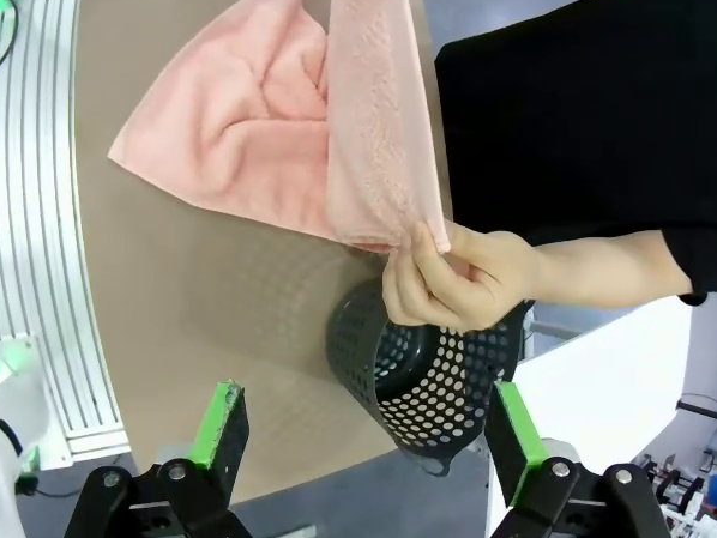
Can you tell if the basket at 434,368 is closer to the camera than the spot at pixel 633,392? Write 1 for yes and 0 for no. 1
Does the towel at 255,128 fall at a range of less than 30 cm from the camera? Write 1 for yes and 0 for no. 0
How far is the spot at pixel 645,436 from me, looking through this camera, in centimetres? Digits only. 128.0
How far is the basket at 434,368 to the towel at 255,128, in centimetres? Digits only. 47.1
